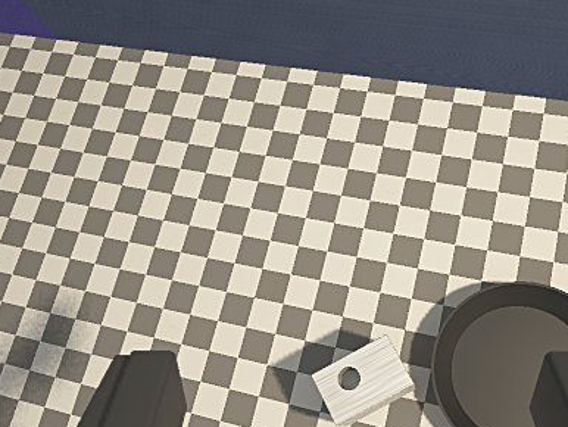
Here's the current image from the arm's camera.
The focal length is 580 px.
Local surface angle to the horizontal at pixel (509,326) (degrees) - 0°
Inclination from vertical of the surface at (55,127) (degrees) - 90°
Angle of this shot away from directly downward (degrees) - 25°
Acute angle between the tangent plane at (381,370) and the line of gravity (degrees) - 90°
